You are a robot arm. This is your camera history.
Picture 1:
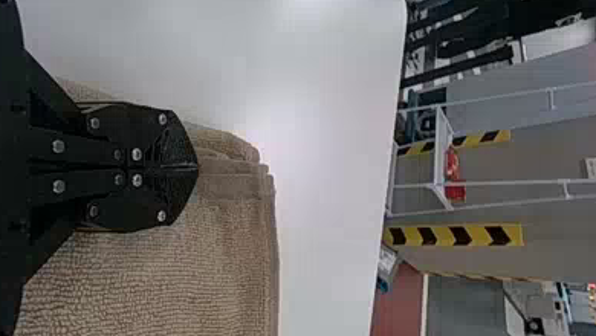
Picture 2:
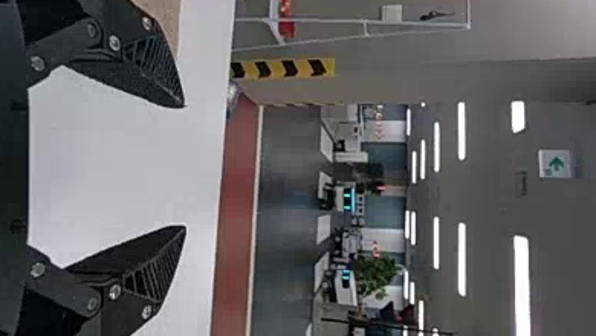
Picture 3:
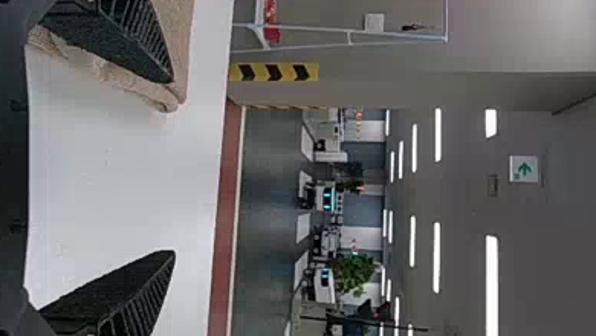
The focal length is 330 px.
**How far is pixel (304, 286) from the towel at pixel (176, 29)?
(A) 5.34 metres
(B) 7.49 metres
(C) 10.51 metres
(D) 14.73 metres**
(B) 7.49 metres

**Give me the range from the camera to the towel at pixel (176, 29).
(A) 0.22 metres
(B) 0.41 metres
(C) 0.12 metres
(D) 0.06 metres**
(B) 0.41 metres

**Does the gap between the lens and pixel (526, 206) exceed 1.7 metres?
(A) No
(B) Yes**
(B) Yes

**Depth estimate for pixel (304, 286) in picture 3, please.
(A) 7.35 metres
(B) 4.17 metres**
(A) 7.35 metres

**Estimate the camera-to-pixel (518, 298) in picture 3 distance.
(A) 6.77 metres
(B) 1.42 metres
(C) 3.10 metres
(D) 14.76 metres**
(C) 3.10 metres

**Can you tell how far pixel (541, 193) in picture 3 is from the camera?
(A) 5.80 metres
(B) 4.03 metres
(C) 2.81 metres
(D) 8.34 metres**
(C) 2.81 metres

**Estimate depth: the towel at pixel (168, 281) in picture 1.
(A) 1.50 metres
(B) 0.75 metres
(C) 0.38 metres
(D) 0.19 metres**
(D) 0.19 metres

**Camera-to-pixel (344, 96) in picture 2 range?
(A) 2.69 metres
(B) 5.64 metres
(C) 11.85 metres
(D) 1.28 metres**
(A) 2.69 metres

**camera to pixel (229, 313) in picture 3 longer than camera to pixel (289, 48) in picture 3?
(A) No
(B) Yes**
(B) Yes

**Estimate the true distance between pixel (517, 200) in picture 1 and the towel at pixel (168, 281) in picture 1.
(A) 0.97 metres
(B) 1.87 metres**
(B) 1.87 metres

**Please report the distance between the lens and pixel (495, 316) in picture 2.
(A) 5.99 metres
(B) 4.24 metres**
(B) 4.24 metres

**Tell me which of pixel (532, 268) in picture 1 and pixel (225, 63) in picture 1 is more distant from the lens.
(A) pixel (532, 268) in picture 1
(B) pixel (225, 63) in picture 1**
(A) pixel (532, 268) in picture 1

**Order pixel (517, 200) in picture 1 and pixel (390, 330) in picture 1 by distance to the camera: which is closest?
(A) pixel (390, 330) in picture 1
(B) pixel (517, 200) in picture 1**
(B) pixel (517, 200) in picture 1

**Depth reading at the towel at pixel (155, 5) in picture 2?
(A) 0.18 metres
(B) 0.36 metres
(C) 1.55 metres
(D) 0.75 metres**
(B) 0.36 metres

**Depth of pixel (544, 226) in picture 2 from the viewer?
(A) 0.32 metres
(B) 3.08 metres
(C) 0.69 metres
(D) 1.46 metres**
(B) 3.08 metres

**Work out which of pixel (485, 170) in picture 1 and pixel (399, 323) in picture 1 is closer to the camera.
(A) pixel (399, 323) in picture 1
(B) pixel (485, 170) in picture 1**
(B) pixel (485, 170) in picture 1

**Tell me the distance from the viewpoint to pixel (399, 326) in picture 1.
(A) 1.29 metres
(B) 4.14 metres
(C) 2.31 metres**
(C) 2.31 metres

